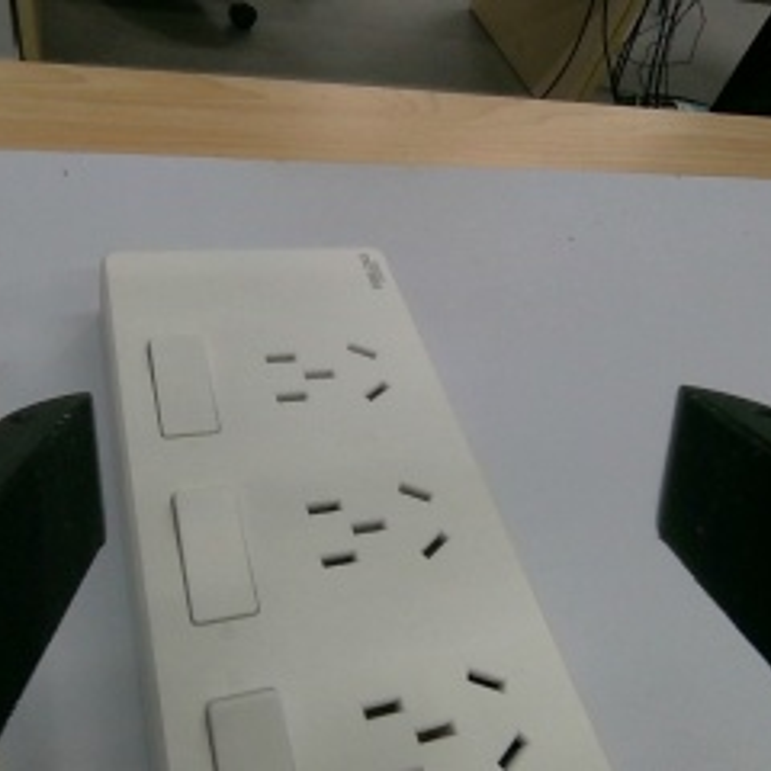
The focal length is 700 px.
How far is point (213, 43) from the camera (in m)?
1.58
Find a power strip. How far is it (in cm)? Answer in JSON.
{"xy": [351, 650], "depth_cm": 14.1}
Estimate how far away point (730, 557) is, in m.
0.09
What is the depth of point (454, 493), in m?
0.17
